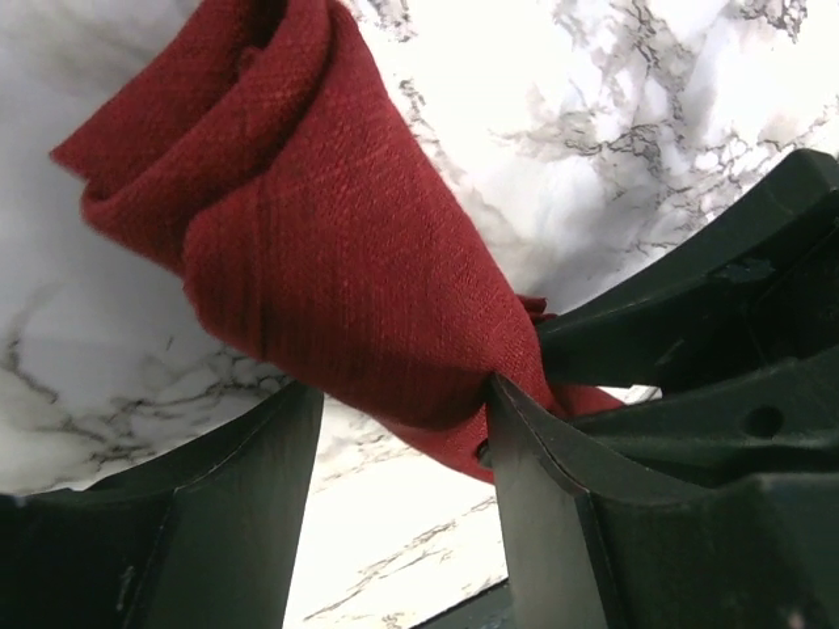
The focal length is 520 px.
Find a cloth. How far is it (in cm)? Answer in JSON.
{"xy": [254, 164], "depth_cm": 8.0}
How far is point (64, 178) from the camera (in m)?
0.087
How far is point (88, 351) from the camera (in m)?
0.106
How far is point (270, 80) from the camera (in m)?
0.078
